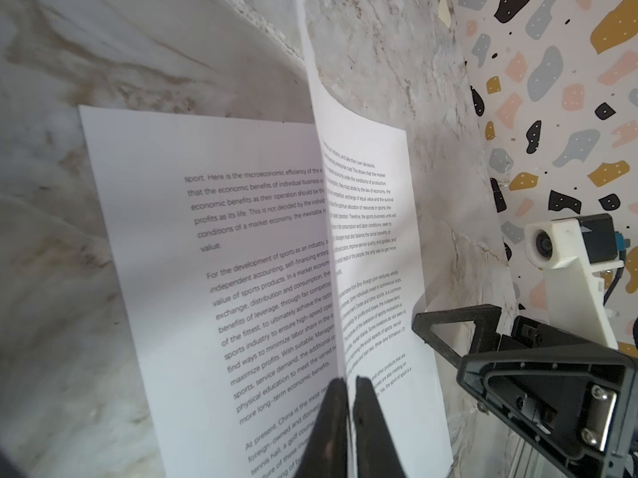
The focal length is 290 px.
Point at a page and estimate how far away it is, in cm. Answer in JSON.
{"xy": [211, 187], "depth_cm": 14.5}
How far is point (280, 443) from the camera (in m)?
0.158
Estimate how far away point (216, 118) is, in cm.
15.0
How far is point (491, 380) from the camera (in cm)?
15.9
